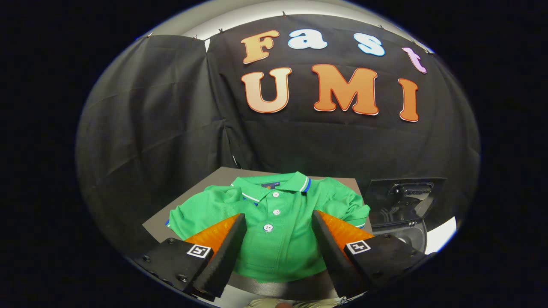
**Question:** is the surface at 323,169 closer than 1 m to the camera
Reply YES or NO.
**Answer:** YES

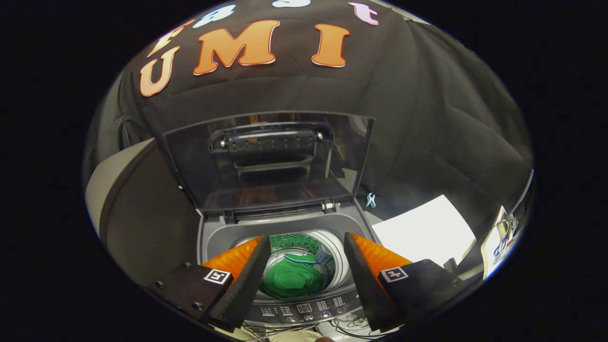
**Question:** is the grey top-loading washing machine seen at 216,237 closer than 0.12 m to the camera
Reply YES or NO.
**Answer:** NO

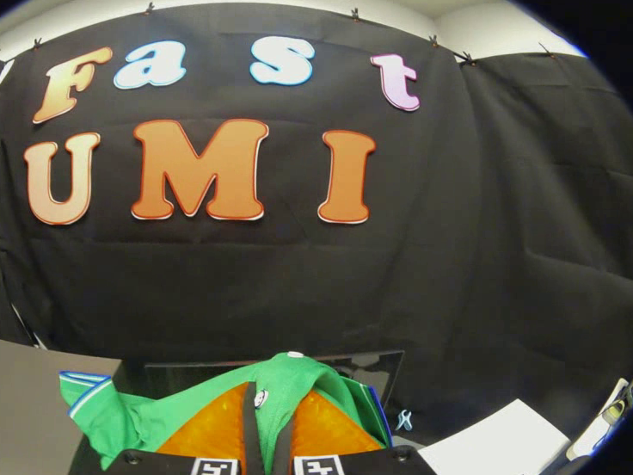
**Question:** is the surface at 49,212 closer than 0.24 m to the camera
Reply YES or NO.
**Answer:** NO

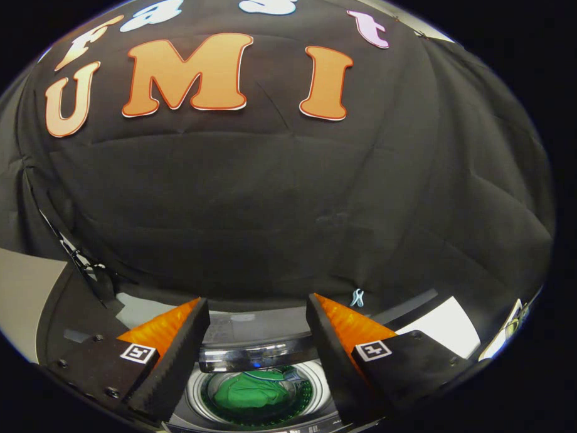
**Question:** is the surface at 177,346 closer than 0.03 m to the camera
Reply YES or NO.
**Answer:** NO

